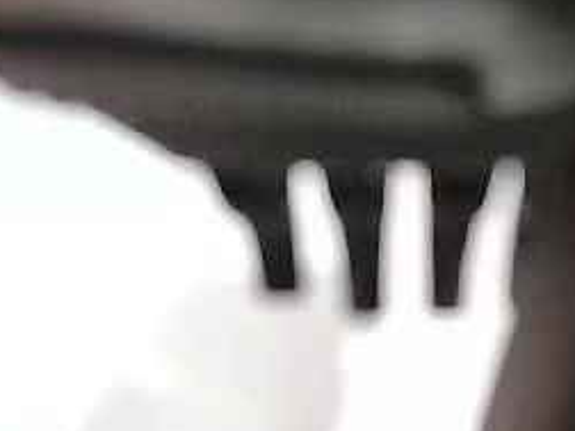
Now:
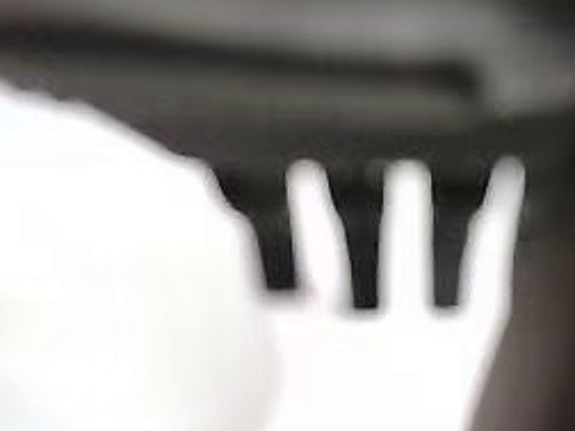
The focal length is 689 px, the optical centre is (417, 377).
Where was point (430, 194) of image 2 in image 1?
on the gripper
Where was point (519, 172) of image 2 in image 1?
on the gripper
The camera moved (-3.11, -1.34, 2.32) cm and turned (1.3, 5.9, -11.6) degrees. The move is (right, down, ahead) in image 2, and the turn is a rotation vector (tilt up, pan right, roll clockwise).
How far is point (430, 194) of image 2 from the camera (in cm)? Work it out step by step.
Match in image 1: it moves with the camera, so can't triangulate
Depth ≈ 10.7 cm
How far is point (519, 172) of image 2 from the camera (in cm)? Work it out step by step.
Match in image 1: it moves with the camera, so can't triangulate
Depth ≈ 5.9 cm
